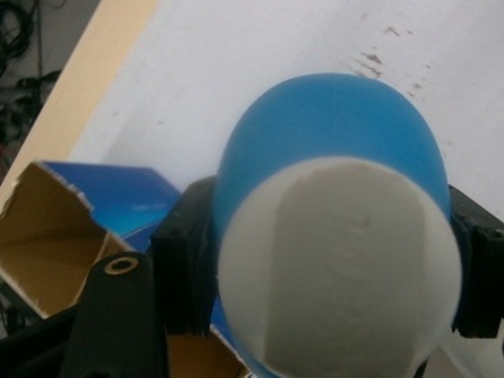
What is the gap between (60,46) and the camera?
1.353 meters

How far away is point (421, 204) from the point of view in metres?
0.060

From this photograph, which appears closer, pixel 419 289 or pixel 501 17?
pixel 419 289

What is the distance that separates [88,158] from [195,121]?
166 mm

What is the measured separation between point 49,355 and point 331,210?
6.0 centimetres

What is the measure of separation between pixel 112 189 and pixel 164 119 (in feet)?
0.460

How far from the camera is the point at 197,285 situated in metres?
0.079

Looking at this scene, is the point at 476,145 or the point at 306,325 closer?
the point at 306,325

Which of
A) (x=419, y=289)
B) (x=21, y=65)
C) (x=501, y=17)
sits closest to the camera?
(x=419, y=289)

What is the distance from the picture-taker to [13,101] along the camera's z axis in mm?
1436

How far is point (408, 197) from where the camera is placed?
0.060 m

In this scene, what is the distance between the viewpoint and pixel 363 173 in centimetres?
6.1

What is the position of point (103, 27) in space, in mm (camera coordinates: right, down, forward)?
(-203, -222, 488)

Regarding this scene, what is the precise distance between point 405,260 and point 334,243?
0.013 meters

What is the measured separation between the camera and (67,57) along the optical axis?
1.347 metres

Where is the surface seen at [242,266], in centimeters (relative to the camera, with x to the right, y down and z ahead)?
(-0.2, 1.5, 6.5)

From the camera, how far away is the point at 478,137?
1.083 feet
